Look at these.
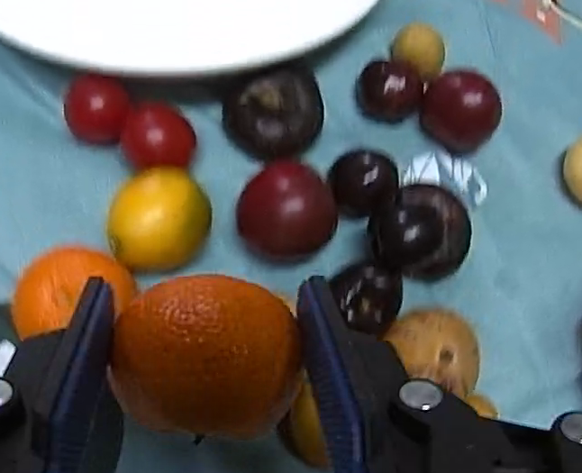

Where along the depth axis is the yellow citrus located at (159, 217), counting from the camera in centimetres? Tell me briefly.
About 19.1 cm.
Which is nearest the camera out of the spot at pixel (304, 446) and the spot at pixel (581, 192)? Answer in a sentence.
The spot at pixel (304, 446) sits closer.
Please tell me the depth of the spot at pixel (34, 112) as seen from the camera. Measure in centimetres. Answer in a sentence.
It's 22.6 cm away.
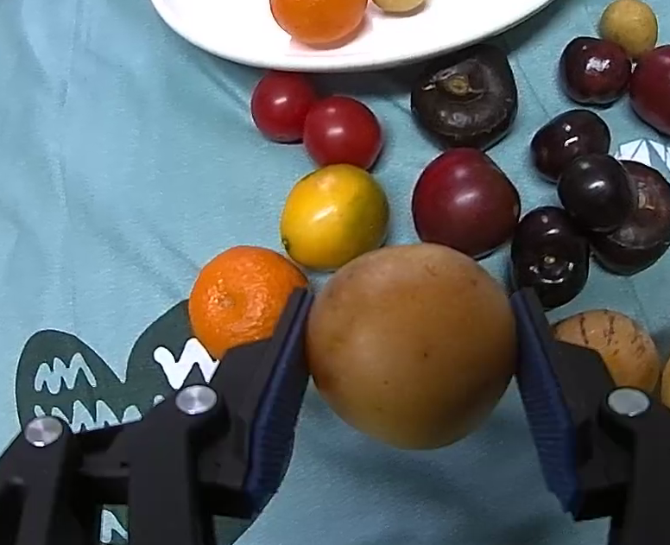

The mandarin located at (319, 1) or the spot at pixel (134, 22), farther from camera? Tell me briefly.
the spot at pixel (134, 22)
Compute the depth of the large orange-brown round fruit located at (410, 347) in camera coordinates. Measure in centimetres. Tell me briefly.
Somewhere near 9.8 cm.
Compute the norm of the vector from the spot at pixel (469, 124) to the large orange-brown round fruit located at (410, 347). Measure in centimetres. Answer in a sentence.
They're about 12.5 cm apart.
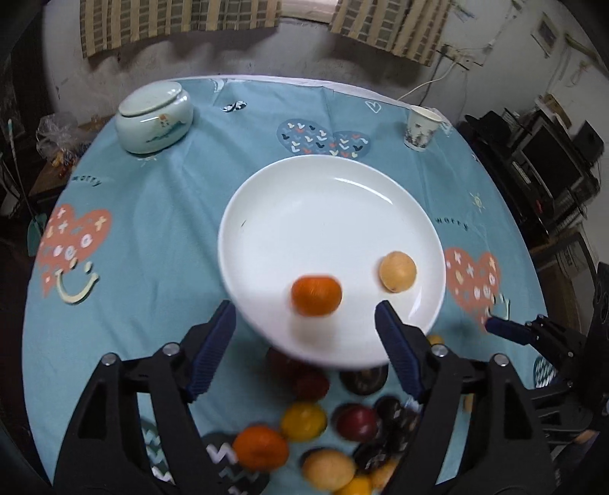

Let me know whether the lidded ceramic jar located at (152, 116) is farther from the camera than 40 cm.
no
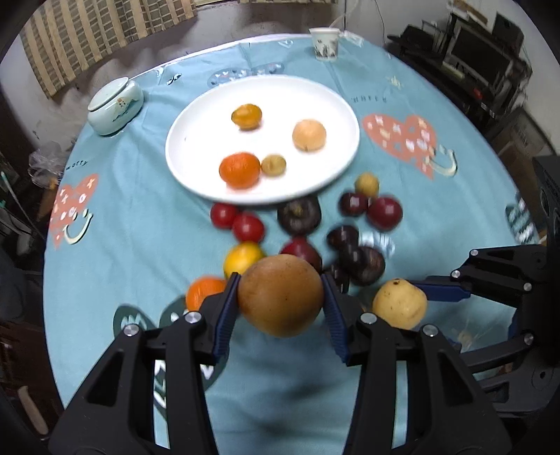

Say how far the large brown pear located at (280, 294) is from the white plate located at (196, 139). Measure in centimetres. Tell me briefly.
Close to 26.4 cm.
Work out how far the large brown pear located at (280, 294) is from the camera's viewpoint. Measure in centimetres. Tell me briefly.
Estimated at 9.5 cm.
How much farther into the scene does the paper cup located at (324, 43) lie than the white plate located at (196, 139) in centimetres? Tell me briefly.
By about 7.8 cm.
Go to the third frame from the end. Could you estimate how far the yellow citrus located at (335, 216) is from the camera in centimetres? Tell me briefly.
Approximately 18.3 cm.
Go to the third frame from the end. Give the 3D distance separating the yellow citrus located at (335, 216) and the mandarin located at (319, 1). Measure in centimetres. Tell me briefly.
Best guess: 9.5 cm.
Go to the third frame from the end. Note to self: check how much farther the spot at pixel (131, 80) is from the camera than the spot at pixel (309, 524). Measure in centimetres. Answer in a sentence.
It's 7.0 cm farther away.
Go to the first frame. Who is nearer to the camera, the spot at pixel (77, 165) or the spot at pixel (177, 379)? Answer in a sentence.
The spot at pixel (177, 379) sits closer.
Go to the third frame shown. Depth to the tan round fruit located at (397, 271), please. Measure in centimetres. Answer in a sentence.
The tan round fruit located at (397, 271) sits about 22.5 cm away.
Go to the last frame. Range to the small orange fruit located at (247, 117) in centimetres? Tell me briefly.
Estimated at 25.6 cm.
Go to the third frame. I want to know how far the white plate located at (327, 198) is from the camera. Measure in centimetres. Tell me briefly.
29.2 cm, roughly.
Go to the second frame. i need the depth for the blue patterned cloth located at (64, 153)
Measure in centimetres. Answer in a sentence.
I'd say 25.4 cm.
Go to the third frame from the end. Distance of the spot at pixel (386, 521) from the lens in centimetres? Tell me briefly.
Looks like 18.0 cm.
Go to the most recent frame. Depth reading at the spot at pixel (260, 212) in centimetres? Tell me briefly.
Roughly 23.0 cm.
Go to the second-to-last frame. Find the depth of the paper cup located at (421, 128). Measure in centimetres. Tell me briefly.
Looks like 37.4 cm.
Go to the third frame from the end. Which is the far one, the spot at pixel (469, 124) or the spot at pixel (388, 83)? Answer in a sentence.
The farther one is the spot at pixel (388, 83).
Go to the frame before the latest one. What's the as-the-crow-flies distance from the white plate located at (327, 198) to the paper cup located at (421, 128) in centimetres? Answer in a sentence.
My estimate is 27.0 cm.
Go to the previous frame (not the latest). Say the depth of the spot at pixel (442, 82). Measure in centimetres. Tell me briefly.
Somewhere near 81.8 cm.
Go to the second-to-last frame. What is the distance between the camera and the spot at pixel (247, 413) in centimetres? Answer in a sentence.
It's roughly 16.2 cm from the lens.
